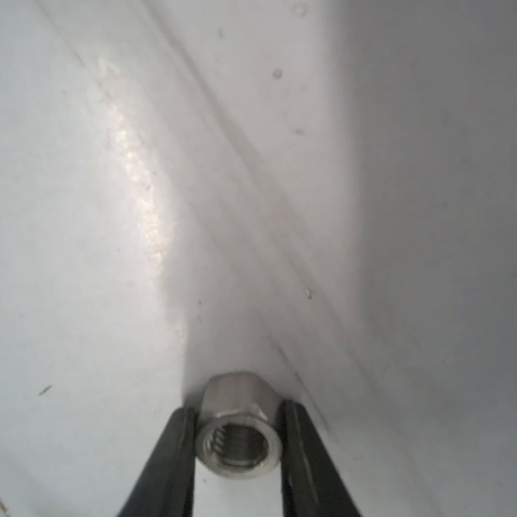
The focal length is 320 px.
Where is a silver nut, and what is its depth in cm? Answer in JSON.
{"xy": [239, 446], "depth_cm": 9.0}
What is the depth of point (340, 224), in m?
0.073
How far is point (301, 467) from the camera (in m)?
0.071
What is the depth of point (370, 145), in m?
0.067
